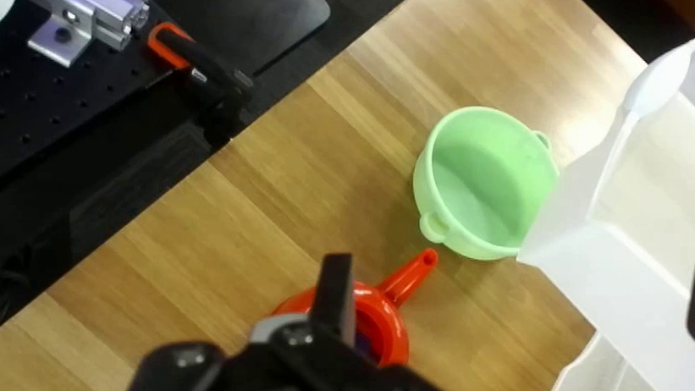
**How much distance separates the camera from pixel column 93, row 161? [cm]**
51.3 cm.

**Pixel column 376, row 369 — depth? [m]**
0.098 m.

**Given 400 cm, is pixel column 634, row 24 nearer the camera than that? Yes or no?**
Yes.

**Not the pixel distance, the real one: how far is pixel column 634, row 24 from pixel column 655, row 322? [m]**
2.219 m.

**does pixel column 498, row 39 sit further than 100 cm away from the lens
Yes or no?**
No.

